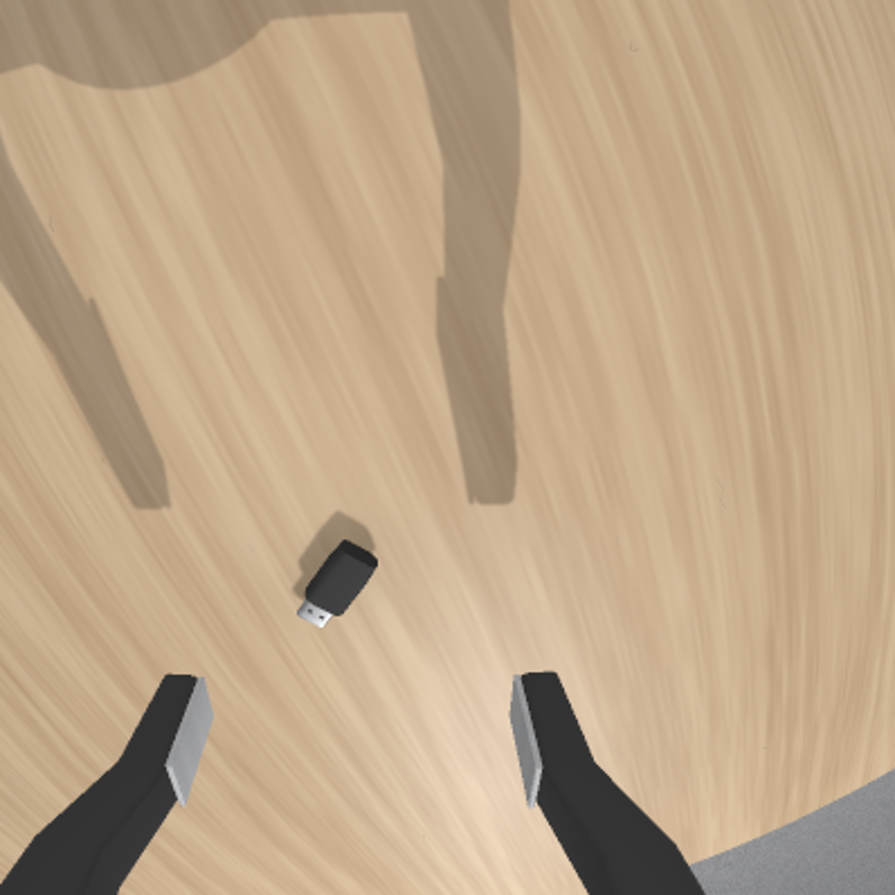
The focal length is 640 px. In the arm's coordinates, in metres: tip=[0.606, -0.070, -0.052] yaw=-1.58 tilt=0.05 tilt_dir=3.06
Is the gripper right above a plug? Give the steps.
Plug: pixel (338, 583)
Where the gripper would land: (363, 616)
Gap right in the image ≈ -0.005 m
Gap up in the image ≈ 0.016 m
Image right, in the arm's axes = (cos(yaw), sin(yaw)) = (cos(-1.58), sin(-1.58)) = (-0.009, -1.000)
Image up, in the arm's axes = (-sin(yaw), cos(yaw)) = (1.000, -0.009)
Move = gap right · image right + gap up · image up = -0.005 · (-0.009, -1.000) + 0.016 · (1.000, -0.009) = (0.016, 0.005) m
Target = tip + move = (0.606, -0.070) + (0.016, 0.005) = (0.622, -0.065) m
Distance to move = √(0.016² + 0.005²) = 0.017 m
Lined up (within 0.02 m)? 0.017 < 0.02, so yes
